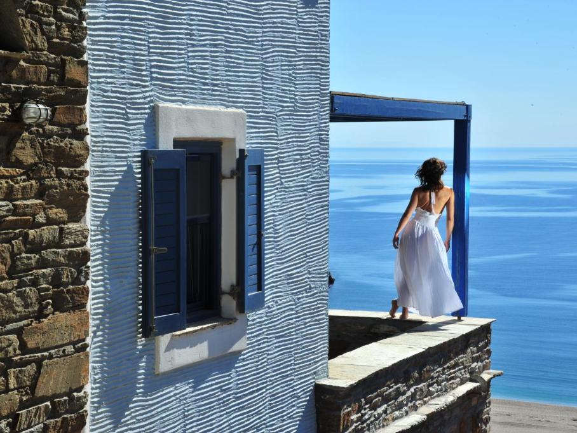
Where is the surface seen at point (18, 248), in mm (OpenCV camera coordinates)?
(-1353, 159, 5009)

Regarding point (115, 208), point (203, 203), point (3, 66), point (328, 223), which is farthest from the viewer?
point (328, 223)

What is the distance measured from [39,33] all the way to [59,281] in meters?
1.29

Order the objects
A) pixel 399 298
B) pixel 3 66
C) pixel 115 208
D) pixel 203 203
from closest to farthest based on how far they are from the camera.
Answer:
1. pixel 3 66
2. pixel 115 208
3. pixel 203 203
4. pixel 399 298

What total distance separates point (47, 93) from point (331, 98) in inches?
142

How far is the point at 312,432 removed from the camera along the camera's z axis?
7910 millimetres

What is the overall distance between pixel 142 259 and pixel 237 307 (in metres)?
1.08

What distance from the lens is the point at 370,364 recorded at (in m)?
8.42

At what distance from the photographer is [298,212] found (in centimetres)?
762

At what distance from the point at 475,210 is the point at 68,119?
73534 millimetres

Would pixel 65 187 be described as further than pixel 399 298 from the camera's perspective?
No

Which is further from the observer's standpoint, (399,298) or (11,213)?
(399,298)

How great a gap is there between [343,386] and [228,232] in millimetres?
1804

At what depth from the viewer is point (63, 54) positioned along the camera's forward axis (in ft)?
17.1

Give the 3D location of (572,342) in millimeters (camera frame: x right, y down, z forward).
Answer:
(10079, 4460, 35769)

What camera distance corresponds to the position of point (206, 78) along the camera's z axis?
6.41 meters

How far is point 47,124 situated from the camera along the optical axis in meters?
5.12

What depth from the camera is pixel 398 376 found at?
8.69 m

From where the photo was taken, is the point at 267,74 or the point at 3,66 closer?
the point at 3,66

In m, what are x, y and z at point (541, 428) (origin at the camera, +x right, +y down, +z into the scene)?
(5.11, 4.30, 20.42)

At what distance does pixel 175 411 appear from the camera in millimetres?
6315

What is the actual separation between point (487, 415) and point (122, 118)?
653cm

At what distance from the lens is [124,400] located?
587 cm
